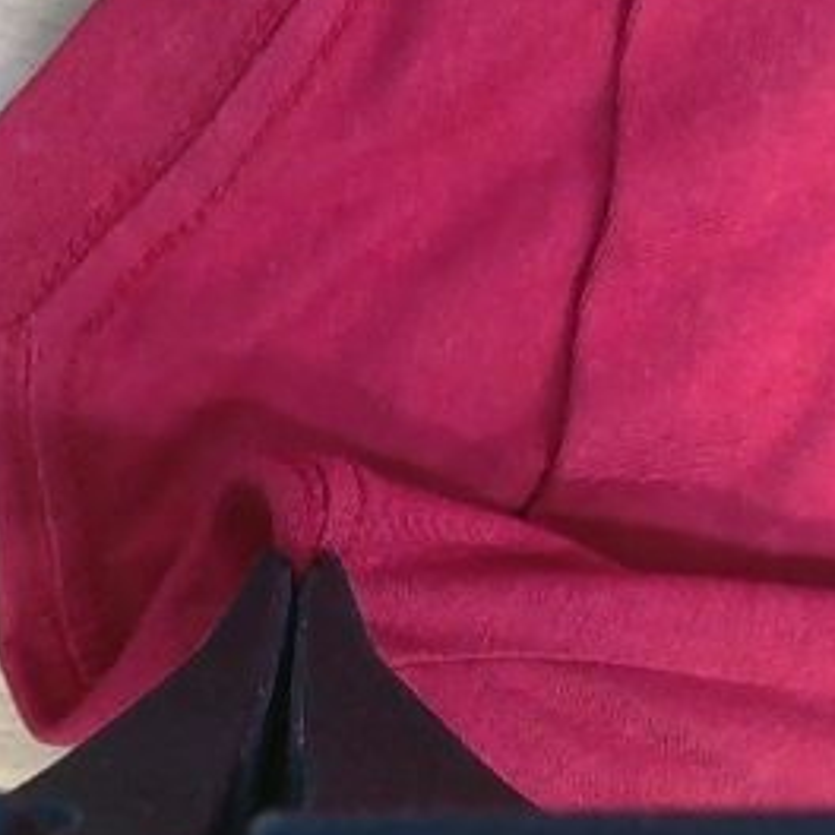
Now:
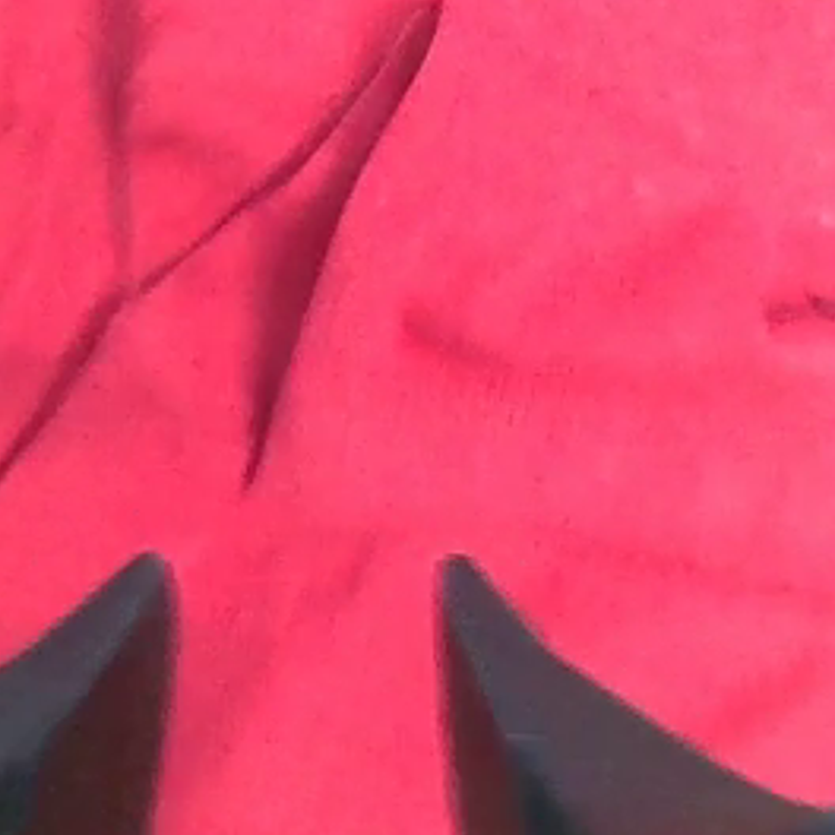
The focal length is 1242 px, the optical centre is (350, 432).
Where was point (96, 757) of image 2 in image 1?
on the gripper
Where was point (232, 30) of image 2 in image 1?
out of view
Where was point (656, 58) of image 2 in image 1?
out of view
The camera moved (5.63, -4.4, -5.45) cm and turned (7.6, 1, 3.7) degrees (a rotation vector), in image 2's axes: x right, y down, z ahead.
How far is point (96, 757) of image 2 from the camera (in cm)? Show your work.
Match in image 1: it moves with the camera, so can't triangulate
Depth ~ 9.4 cm
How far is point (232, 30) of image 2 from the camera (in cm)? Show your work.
Match in image 1: out of view, so can't triangulate
Depth ~ 20.5 cm
